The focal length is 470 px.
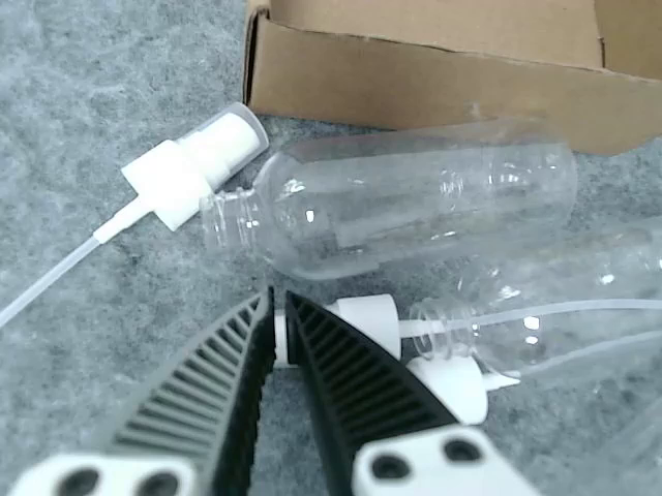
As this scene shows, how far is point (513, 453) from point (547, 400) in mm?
21

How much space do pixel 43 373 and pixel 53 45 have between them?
3.57 inches

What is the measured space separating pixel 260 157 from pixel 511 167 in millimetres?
81

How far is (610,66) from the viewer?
19.5 cm

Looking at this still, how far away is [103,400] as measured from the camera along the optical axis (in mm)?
129

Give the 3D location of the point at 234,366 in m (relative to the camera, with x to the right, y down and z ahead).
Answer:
(-0.019, 0.025, 0.100)

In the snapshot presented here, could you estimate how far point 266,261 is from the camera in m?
0.14

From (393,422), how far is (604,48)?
198mm

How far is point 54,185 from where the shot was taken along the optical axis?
13.0 cm

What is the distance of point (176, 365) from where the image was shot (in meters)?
0.10

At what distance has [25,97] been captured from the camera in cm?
13.0

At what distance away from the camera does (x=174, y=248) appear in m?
0.13

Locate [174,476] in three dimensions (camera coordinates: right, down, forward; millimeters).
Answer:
(-22, 34, 70)

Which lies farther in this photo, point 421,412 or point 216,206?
point 216,206

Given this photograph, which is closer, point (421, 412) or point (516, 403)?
point (421, 412)

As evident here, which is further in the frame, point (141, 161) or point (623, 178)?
point (623, 178)

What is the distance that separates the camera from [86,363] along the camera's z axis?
0.13 metres
